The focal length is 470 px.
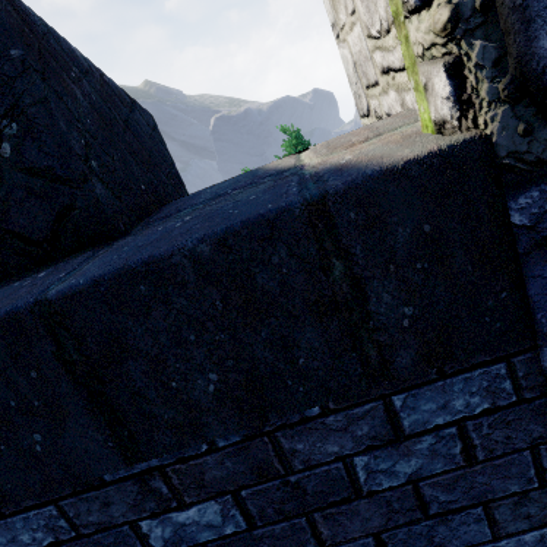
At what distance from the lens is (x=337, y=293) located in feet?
3.70

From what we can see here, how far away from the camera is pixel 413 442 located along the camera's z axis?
126cm

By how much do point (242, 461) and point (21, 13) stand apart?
168 centimetres

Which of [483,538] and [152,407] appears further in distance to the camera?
[483,538]

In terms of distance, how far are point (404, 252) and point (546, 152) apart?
0.36 meters

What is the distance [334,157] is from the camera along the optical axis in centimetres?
152

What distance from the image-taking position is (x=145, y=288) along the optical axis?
114 centimetres

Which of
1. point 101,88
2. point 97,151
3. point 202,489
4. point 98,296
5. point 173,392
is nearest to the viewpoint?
point 98,296

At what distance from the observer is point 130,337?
1.18 m

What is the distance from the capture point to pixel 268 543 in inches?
55.0

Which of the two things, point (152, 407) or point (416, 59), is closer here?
point (416, 59)

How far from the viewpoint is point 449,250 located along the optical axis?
3.53 ft

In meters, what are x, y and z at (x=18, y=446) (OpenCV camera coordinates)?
(-0.69, 0.47, 1.31)

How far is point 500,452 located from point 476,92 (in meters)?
0.94

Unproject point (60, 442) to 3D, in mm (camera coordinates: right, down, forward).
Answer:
(-575, 461, 1300)

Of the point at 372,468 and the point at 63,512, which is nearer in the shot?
the point at 372,468

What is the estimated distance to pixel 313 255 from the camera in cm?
109

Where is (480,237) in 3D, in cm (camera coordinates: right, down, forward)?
(48, -8, 106)

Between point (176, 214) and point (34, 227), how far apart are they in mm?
524

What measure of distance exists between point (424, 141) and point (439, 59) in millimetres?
199

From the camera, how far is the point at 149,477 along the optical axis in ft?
4.37

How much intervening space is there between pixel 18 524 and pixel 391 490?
1.09m

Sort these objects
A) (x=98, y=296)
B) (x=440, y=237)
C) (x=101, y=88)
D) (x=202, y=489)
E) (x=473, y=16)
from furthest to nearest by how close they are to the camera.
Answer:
(x=101, y=88) > (x=202, y=489) > (x=98, y=296) > (x=440, y=237) > (x=473, y=16)
